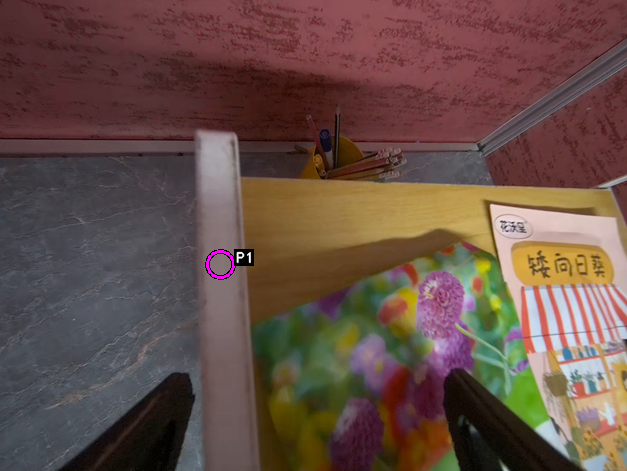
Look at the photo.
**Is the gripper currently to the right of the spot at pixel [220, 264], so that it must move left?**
Yep.

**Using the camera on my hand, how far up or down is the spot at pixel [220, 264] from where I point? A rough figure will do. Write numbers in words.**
Five centimetres up.

